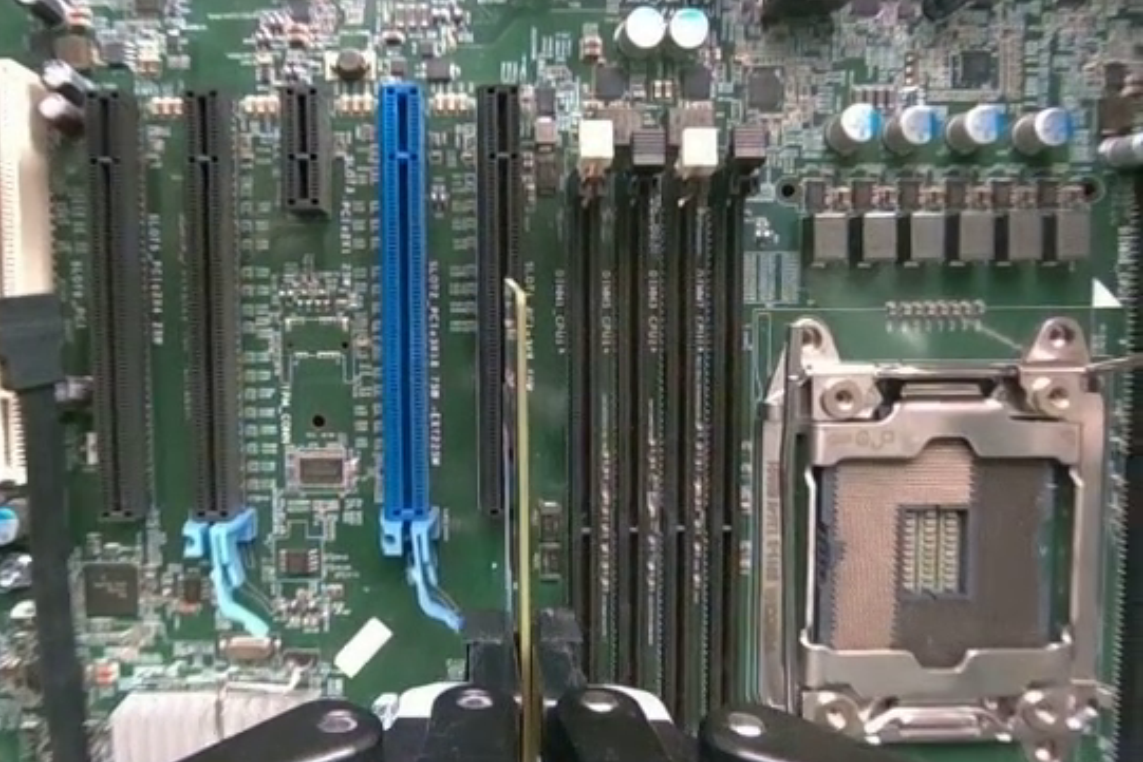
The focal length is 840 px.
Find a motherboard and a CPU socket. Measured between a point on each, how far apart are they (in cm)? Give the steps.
Motherboard: pixel (778, 178), depth ≈ 18.1 cm
CPU socket: pixel (934, 516), depth ≈ 18.2 cm
Difference across the image ≈ 8.2 cm
Depth difference = 18.2 - 18.1 = 0.1 cm
Distance = √(difference across the image² + depth difference²) = √(8.2² + 0.1²) = 8.2 cm
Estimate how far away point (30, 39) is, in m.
0.179
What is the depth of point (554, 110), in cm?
17.9
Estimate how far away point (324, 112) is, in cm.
17.5
